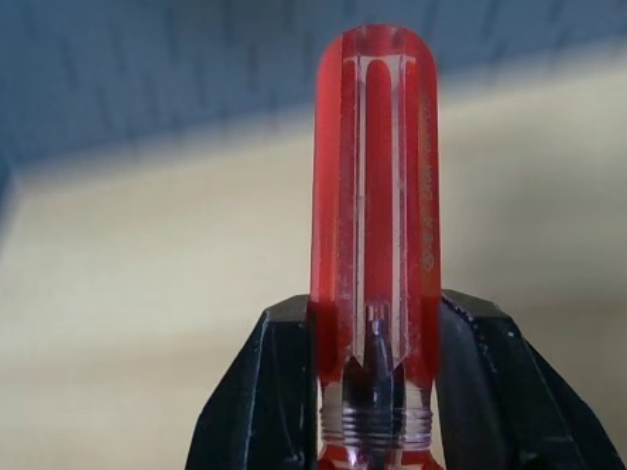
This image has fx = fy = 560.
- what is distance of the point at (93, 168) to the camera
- It's 30.3 centimetres away.
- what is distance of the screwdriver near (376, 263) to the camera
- It's 9.6 centimetres away.
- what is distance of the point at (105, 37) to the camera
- It's 23.8 centimetres away.
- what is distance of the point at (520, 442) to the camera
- It's 6.3 centimetres away.
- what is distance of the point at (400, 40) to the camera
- It's 10.7 centimetres away.
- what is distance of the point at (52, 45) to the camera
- It's 24.3 centimetres away.
